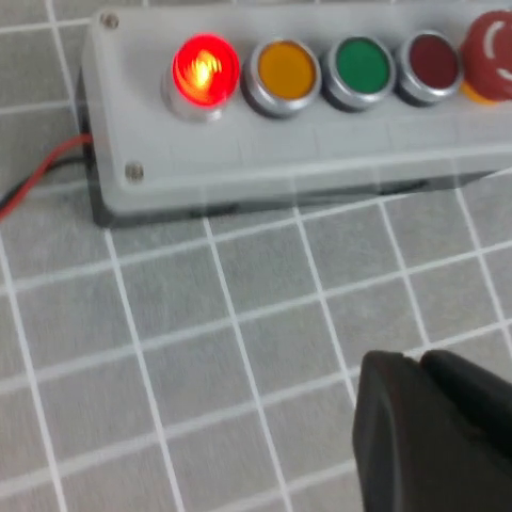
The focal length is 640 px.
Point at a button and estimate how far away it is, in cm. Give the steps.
Position in the image: (283, 77)
Edges: (243, 78), (320, 78)
Span in the image = 320 - 243 = 77 px
True span ≈ 2.9 cm
Distance from the camera = focal length * true span / span in the image = 640 * 2.9 / 77 = 24.1 cm
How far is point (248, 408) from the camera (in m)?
0.296
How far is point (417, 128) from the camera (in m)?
0.268
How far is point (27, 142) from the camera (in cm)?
29.7
